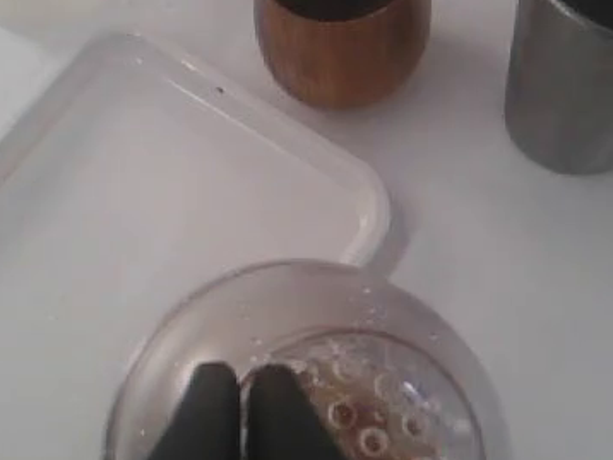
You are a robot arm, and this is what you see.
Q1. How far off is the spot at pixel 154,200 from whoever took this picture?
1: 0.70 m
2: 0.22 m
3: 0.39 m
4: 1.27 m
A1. 3

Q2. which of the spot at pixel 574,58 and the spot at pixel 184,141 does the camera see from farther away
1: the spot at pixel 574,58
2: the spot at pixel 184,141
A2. 2

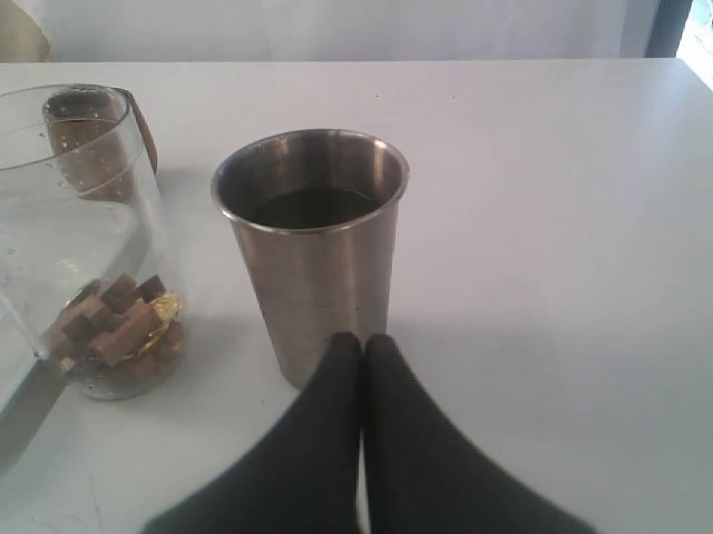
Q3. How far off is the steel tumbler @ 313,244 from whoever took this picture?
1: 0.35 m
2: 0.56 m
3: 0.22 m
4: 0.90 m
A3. 3

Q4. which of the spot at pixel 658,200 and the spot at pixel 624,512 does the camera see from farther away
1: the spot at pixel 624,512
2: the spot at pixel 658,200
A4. 2

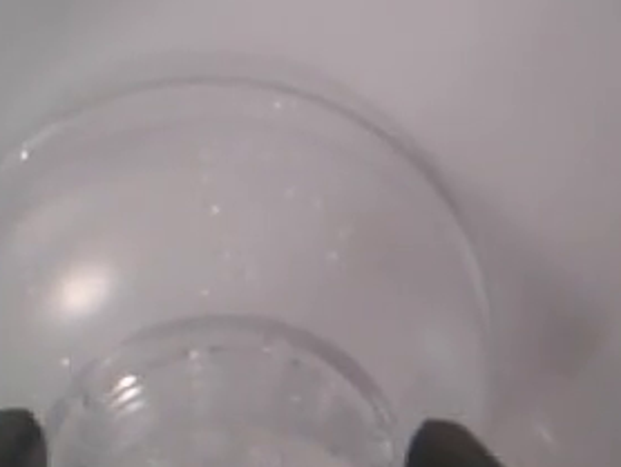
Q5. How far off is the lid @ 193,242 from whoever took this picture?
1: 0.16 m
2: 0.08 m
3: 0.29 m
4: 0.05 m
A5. 1

